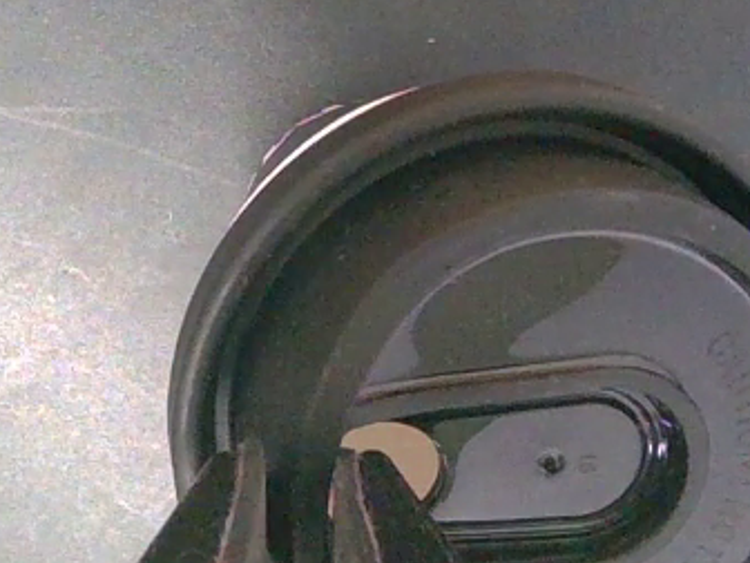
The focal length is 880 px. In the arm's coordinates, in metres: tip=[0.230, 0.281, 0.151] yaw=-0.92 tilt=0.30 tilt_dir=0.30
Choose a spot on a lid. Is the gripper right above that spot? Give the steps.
Lid: at (530, 322)
Spot straight below the gripper: (299, 492)
Error right in the image: about 0.026 m
Error up in the image: about 0.018 m
Image right, in the arm's axes = (cos(yaw), sin(yaw)) = (cos(-0.92), sin(-0.92)) = (0.606, -0.796)
Image up, in the arm's axes = (-sin(yaw), cos(yaw)) = (0.796, 0.606)
Move = error right * image right + error up * image up = 0.026 * (0.606, -0.796) + 0.018 * (0.796, 0.606) = (0.030, -0.010) m
New position = tip + move = (0.230, 0.281) + (0.030, -0.010) = (0.260, 0.271) m
Distance to move = sqrt(0.030^2 + (-0.010)^2) = 0.032 m
Lined up (within 0.02 m)? 0.032 >= 0.02, so no
